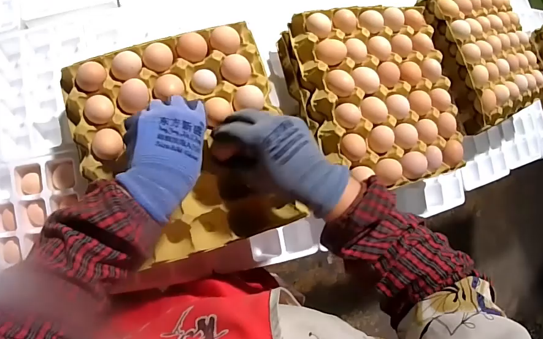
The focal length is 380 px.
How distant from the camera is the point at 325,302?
154.7 centimetres

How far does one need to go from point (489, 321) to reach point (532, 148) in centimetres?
80.4

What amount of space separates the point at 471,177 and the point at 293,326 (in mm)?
642

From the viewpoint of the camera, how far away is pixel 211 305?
0.38 m

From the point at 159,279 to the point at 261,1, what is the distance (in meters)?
0.53

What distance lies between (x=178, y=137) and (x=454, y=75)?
588mm

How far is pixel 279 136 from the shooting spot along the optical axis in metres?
0.41

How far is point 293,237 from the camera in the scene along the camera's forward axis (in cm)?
69.7

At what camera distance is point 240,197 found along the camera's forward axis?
48.9 cm

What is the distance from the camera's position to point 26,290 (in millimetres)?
273

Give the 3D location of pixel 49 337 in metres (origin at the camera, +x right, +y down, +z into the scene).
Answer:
(-0.189, 0.157, 0.270)

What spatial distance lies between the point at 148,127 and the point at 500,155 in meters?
0.82

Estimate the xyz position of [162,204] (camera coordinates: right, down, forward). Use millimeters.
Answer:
(-104, 34, 351)

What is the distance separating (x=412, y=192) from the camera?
29.85 inches

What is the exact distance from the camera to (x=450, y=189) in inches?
29.14

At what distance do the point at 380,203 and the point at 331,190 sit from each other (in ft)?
0.18

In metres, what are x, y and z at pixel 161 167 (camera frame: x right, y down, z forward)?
(-0.107, -0.001, 0.357)

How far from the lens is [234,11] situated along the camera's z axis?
66.1 cm
